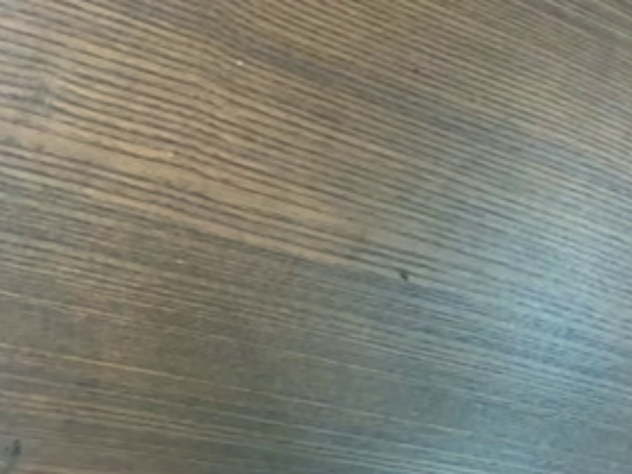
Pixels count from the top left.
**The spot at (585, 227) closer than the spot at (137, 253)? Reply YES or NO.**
NO

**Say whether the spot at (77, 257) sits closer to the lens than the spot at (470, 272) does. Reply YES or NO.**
YES

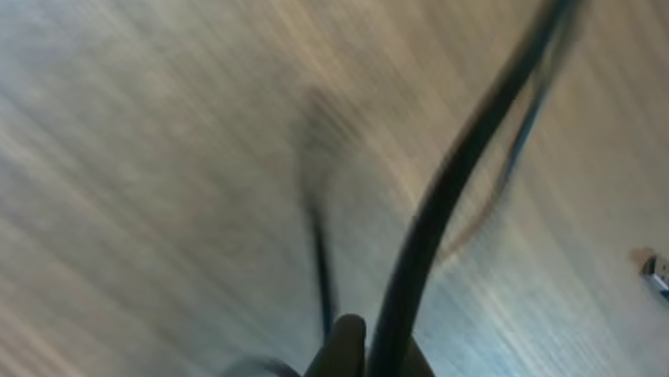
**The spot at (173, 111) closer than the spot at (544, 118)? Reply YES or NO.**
YES

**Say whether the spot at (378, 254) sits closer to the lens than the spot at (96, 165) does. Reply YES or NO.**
NO

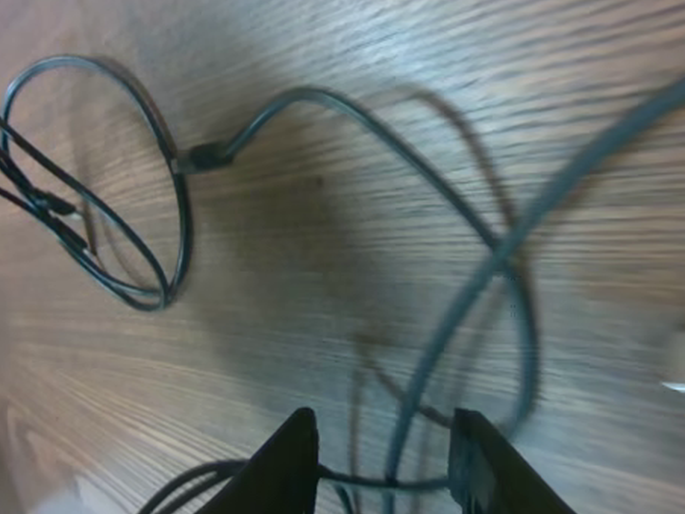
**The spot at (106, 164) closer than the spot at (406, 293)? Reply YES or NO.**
NO

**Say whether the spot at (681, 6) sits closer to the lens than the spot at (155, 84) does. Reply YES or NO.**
YES

